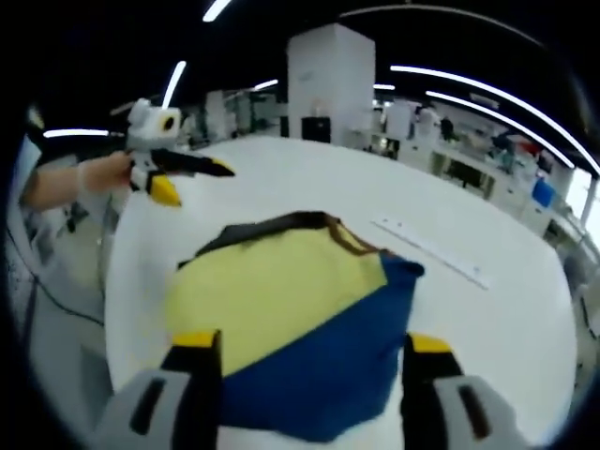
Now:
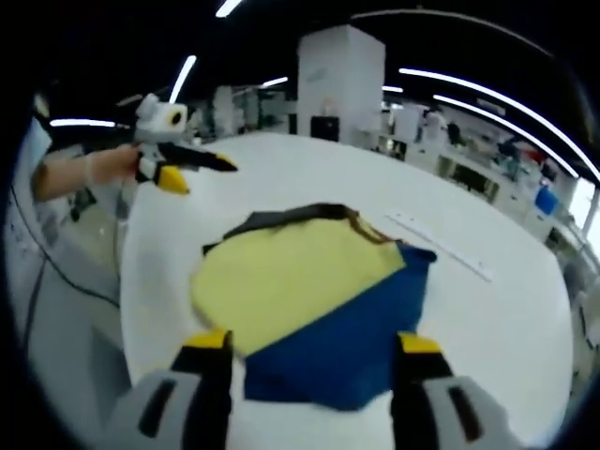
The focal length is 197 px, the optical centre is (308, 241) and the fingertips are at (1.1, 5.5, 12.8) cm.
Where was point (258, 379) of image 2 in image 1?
[232, 405]
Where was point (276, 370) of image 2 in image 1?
[251, 396]
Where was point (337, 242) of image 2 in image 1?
[316, 253]
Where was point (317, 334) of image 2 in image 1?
[295, 355]
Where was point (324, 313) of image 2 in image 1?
[303, 333]
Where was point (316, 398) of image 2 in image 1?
[289, 429]
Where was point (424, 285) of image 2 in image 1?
[410, 302]
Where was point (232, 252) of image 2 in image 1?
[207, 269]
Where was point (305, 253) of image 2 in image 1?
[278, 268]
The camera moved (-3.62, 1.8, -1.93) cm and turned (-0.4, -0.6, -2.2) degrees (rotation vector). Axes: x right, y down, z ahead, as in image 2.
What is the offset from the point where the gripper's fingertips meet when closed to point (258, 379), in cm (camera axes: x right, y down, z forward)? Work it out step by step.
Same point in image 1: (232, 405)
Lens distortion: too large to triangulate
Depth ≈ 16.5 cm
Right of the camera ≈ -5.2 cm
Down from the camera ≈ 14.6 cm
From the fingertips = (right, down, depth) - fingertips = (-5.2, 14.6, 16.5) - (1.1, 5.5, 12.8) = (-6.3, 9.1, 3.7) cm
Between the fingers? no
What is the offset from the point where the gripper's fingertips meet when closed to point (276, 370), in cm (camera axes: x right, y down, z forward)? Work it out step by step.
Same point in image 1: (251, 396)
Lens distortion: too large to triangulate
Depth ≈ 16.6 cm
Right of the camera ≈ -3.3 cm
Down from the camera ≈ 13.1 cm
From the fingertips = (right, down, depth) - fingertips = (-3.3, 13.1, 16.6) - (1.1, 5.5, 12.8) = (-4.4, 7.6, 3.8) cm
Between the fingers? no
